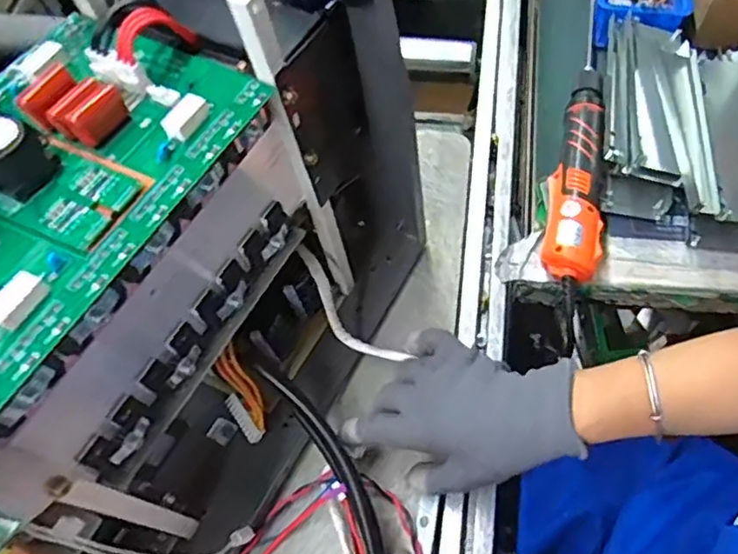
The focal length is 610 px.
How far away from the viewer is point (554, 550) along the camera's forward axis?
49.4 cm

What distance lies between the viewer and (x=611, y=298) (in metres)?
0.520

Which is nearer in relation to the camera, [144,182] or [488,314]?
[144,182]

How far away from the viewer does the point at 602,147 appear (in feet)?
1.707

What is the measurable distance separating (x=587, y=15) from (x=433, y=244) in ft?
1.043

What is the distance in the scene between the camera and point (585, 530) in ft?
1.613

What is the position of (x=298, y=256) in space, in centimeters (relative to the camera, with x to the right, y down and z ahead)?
(-4.8, -1.5, 48.0)

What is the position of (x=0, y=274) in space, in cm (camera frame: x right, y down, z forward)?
(-15.3, -0.1, 30.5)

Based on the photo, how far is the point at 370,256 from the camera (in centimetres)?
57.0

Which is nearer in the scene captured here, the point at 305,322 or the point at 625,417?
the point at 625,417

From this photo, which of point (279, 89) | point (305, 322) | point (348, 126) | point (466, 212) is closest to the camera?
point (279, 89)

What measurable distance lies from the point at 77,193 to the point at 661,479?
0.479 metres

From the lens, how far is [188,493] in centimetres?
48.6

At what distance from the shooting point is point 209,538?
1.561ft

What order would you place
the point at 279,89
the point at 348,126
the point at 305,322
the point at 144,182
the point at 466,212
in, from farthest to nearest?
the point at 466,212, the point at 305,322, the point at 348,126, the point at 279,89, the point at 144,182

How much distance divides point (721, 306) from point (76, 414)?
0.526 m

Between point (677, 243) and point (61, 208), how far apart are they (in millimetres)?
454

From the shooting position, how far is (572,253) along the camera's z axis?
475 millimetres

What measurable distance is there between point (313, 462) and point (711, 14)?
1.877 feet

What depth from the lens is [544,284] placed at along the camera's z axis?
509 millimetres

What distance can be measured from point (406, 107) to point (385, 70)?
0.029m

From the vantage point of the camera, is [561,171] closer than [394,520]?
No

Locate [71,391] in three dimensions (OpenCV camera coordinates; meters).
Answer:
(-0.207, 0.084, 0.500)
